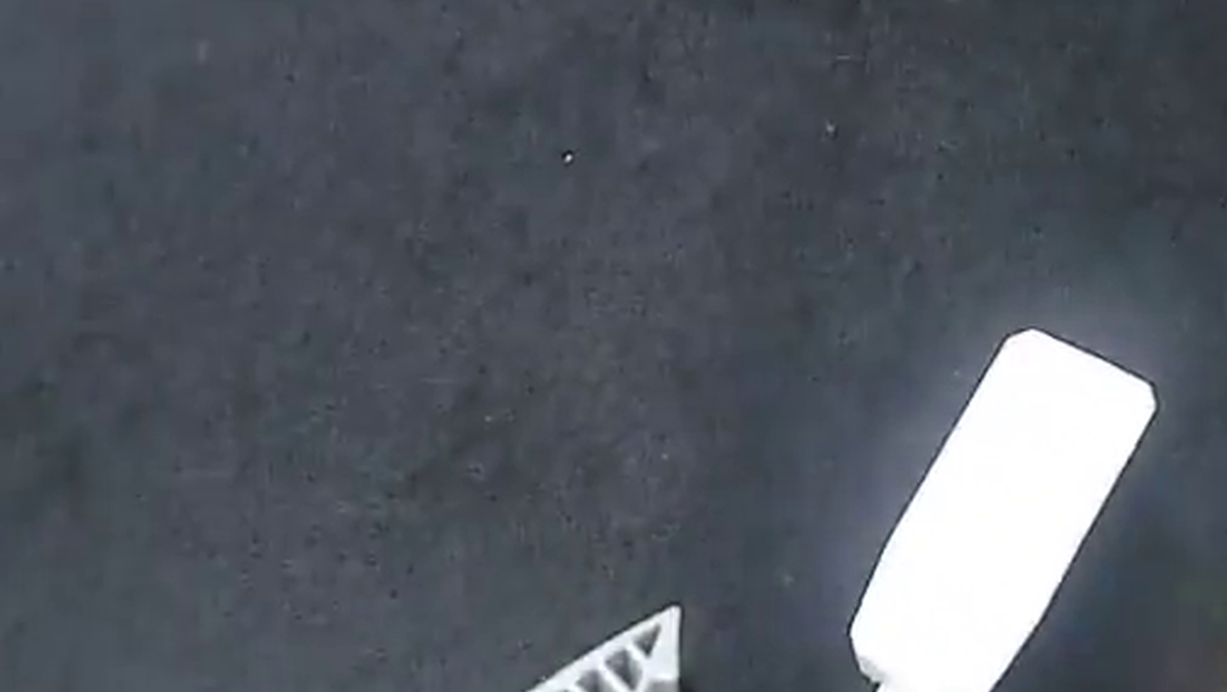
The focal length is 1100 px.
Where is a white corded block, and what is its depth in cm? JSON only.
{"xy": [1013, 490], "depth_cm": 13.5}
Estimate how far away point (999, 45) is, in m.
0.18
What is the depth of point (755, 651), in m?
0.17
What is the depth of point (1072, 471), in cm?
13.5
